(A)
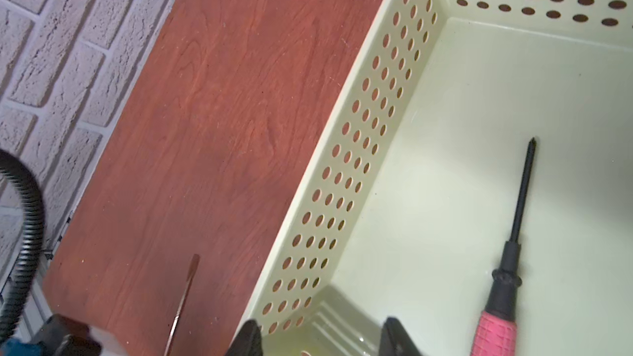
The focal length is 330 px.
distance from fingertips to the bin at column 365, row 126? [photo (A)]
Approx. 153 mm
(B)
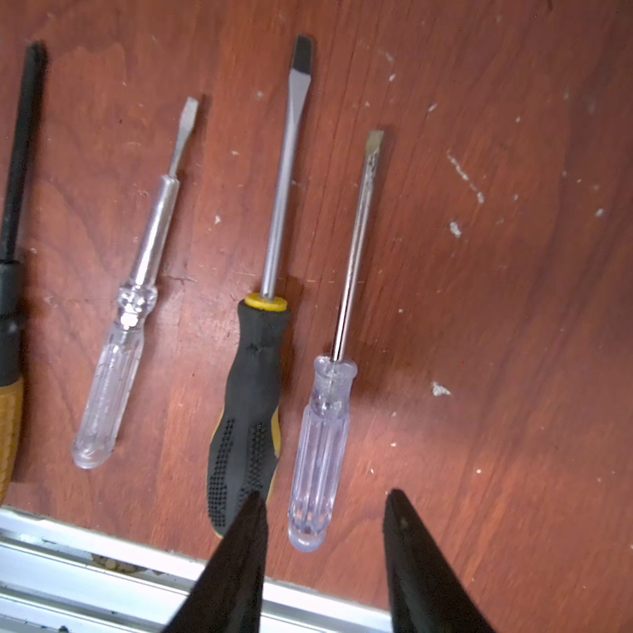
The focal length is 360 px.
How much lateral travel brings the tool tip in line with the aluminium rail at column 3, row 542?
152 mm to the left
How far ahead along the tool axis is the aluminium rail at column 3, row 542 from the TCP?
Approx. 38 mm
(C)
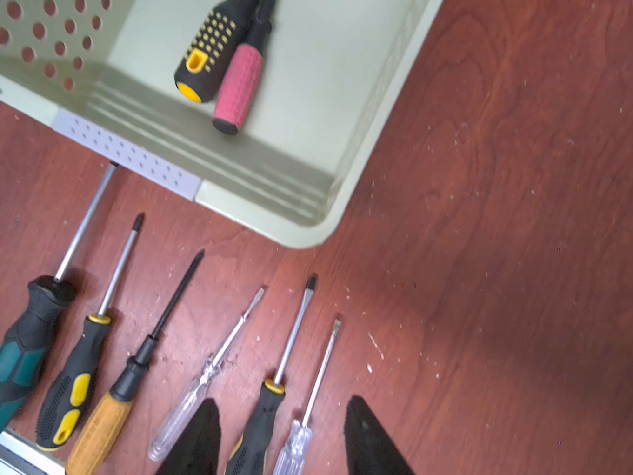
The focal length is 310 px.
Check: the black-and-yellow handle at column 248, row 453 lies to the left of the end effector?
Yes
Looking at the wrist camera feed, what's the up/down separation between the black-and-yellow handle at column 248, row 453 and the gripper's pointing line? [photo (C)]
115 mm down
